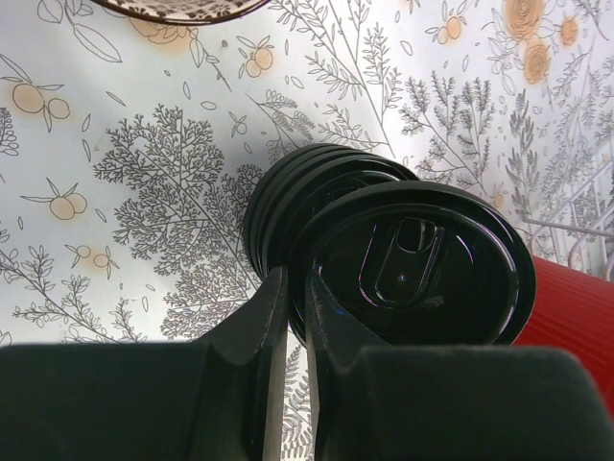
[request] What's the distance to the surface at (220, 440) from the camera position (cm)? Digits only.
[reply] 5.0
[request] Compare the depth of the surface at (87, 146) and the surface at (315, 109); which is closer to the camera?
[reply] surface at (87, 146)
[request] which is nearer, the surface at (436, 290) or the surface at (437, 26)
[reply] surface at (436, 290)
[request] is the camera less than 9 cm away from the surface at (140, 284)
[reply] No.
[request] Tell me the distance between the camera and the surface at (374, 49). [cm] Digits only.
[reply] 21.7
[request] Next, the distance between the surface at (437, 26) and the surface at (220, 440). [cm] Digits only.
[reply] 25.8
